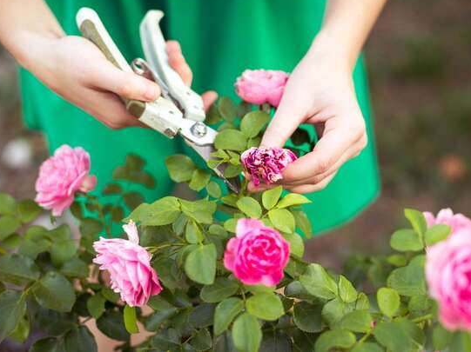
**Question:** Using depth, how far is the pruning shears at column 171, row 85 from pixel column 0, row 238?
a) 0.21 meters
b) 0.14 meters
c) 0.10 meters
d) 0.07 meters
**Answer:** a

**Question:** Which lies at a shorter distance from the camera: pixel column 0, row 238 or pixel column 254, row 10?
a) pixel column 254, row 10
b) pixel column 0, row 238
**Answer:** b

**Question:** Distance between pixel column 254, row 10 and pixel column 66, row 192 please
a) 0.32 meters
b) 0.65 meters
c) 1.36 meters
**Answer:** a

